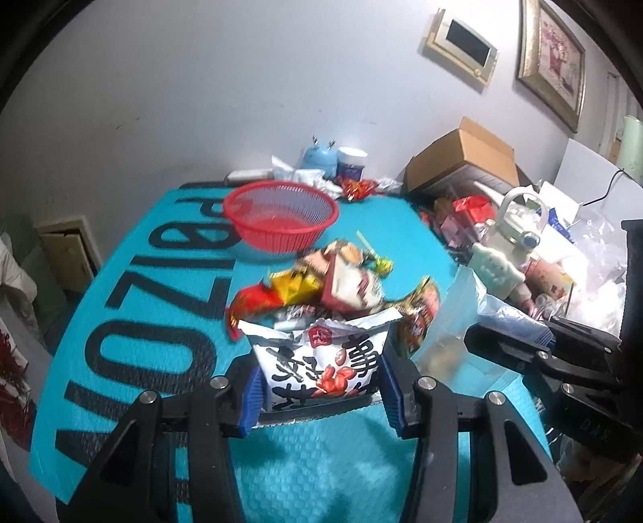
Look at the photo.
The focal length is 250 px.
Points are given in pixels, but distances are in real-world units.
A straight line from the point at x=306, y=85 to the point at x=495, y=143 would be 49cm long.
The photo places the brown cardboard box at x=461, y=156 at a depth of 42cm.
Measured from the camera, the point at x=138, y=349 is 20cm away.
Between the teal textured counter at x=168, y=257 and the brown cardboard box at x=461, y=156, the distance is 58cm.
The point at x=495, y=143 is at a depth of 44cm.
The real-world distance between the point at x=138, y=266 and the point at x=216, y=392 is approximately 33cm.
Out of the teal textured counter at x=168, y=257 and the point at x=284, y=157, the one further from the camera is the point at x=284, y=157.
